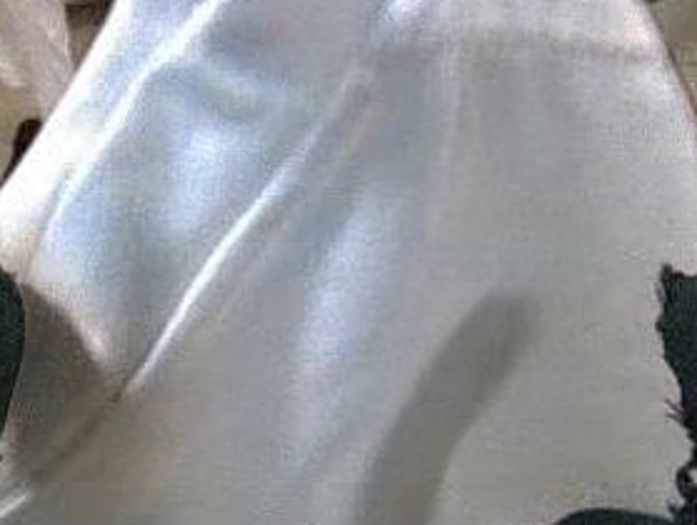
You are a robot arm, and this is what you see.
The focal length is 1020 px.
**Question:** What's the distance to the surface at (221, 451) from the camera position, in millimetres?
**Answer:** The surface at (221, 451) sits about 112 mm away.

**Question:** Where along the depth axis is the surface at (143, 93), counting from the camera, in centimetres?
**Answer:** 9.5 cm from the camera.

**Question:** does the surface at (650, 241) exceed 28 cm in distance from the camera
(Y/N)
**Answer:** N

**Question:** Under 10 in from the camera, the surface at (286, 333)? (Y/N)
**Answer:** Y

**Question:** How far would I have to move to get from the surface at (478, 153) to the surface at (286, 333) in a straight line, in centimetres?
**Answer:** Roughly 2.9 cm in a straight line.

